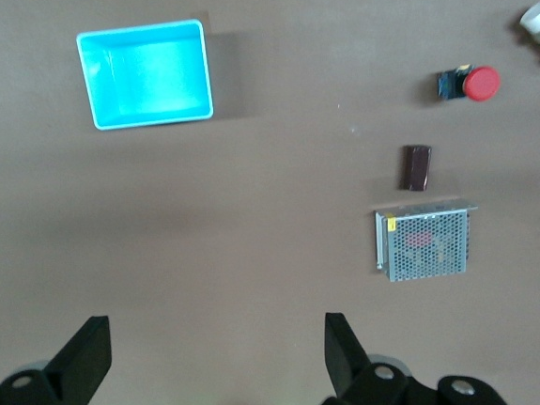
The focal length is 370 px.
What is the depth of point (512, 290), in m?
0.563
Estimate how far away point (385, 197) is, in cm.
52.5
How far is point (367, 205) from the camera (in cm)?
52.8
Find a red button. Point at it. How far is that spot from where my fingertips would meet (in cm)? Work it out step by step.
Where the fingertips would meet: at (219, 323), depth ~ 16.4 cm
Red button: at (482, 83), depth ~ 40.9 cm
Ahead = object depth - fingertip depth = 40.9 - 16.4 = 24.5 cm
Right of the fingertips ~ 28.2 cm
Down from the fingertips ~ -17.8 cm
Distance = sqrt(ahead**2 + right**2 + down**2) = sqrt(24.5**2 + 28.2**2 + (-17.8)**2) = 41.4 cm
